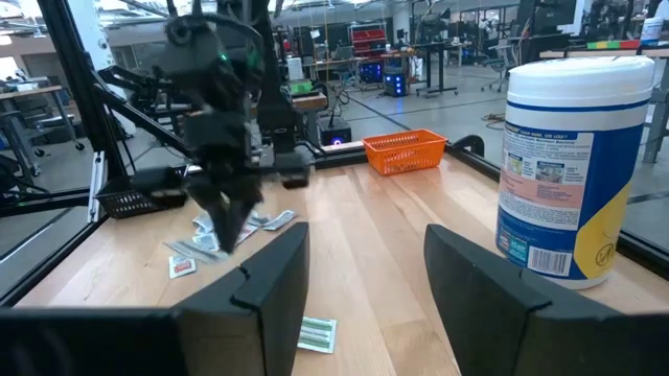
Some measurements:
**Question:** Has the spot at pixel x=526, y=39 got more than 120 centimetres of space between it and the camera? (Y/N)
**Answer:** Y.

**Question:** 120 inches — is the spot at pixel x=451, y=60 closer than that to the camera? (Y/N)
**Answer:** N.

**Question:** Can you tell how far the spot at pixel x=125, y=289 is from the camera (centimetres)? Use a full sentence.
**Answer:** The depth of the spot at pixel x=125, y=289 is 41.1 centimetres.

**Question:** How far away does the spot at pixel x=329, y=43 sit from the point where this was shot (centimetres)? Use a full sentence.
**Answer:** Relative to the camera, the spot at pixel x=329, y=43 sits at a depth of 430.7 centimetres.

